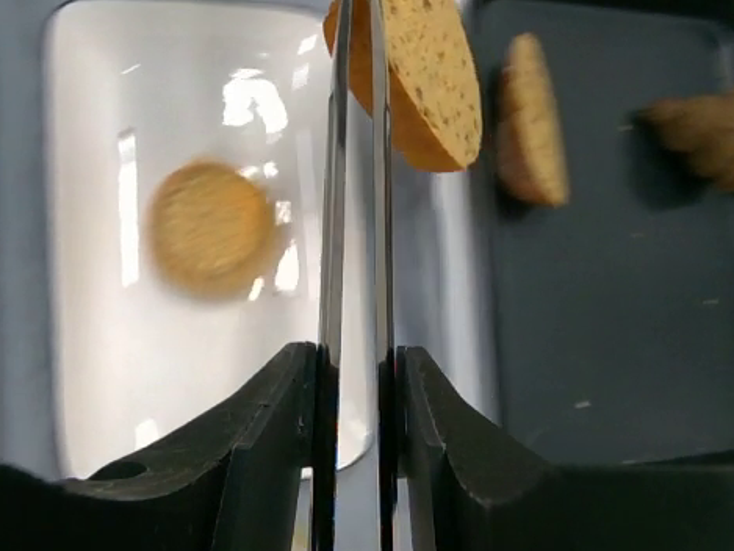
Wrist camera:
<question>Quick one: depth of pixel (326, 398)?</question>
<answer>0.139 metres, roughly.</answer>
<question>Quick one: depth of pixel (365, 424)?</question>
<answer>0.325 metres, roughly.</answer>
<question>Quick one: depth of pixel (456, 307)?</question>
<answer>0.375 metres, roughly.</answer>
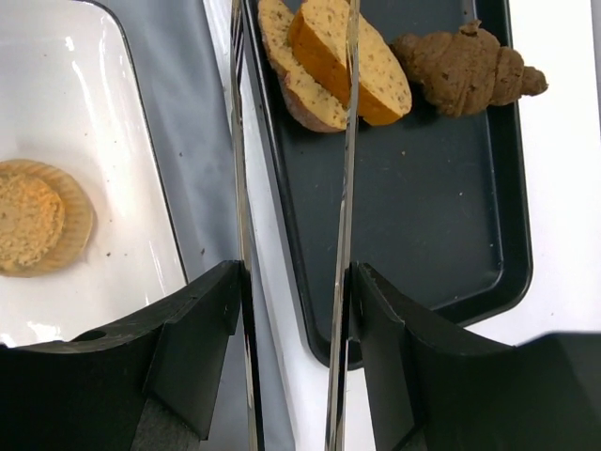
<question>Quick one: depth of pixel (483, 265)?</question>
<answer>0.371 metres, roughly.</answer>
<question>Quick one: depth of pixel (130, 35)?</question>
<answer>0.241 metres, roughly.</answer>
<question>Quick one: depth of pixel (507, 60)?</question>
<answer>0.281 metres, roughly.</answer>
